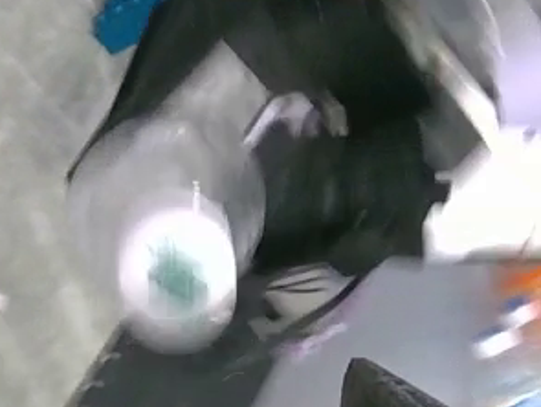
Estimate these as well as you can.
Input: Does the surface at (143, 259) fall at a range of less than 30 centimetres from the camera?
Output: yes
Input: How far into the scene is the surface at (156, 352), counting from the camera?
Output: Roughly 43.9 centimetres.
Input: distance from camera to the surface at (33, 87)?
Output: 40.6 centimetres from the camera.
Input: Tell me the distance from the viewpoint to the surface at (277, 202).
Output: Approximately 23.9 centimetres.
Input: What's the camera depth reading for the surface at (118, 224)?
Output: Close to 18.7 centimetres.
